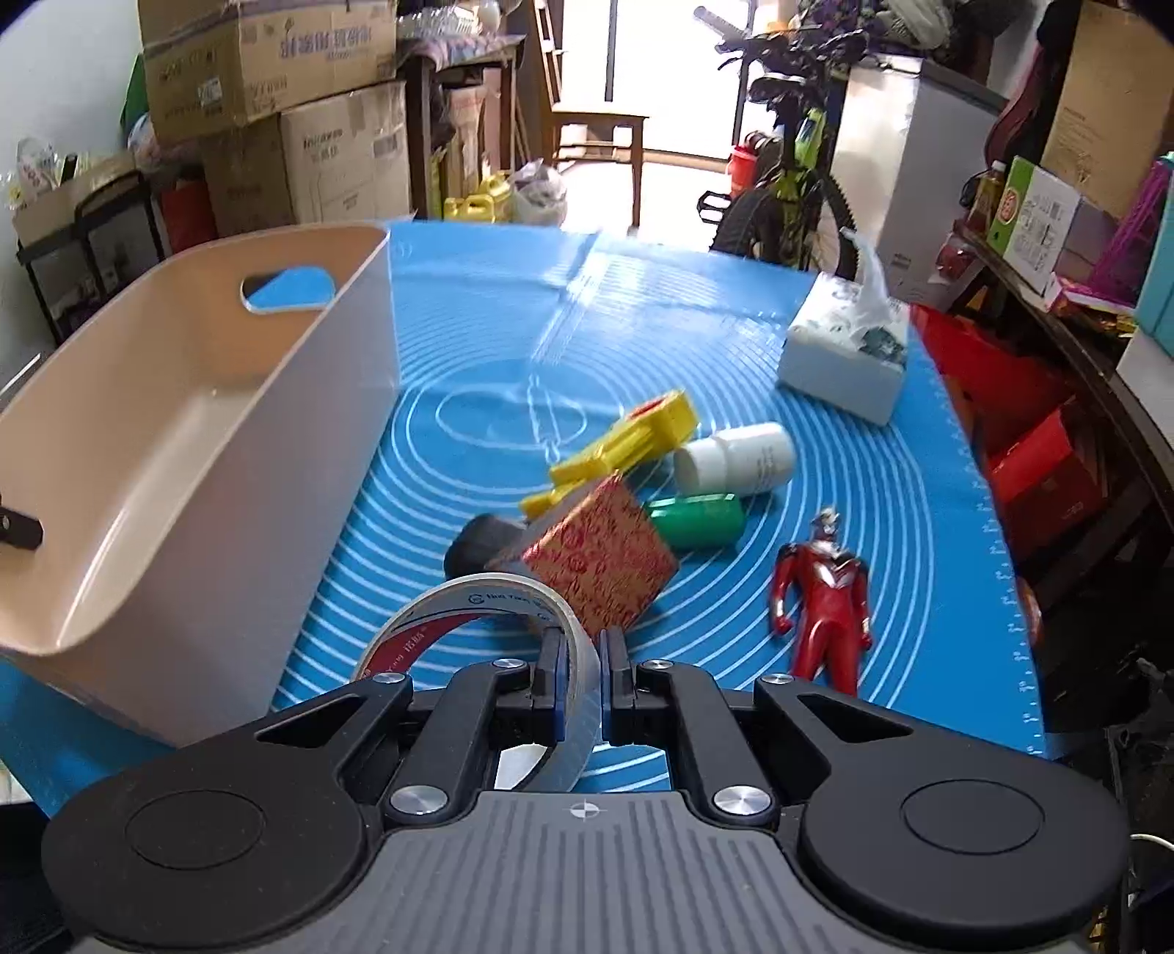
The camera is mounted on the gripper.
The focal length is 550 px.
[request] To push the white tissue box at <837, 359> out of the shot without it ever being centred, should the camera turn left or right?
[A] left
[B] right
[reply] [A]
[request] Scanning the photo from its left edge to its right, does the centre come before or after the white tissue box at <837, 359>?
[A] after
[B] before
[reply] [B]
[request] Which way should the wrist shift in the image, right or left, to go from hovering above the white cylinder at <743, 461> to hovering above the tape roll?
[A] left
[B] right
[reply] [A]
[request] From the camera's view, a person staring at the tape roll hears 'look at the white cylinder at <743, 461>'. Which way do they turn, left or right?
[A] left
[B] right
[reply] [B]
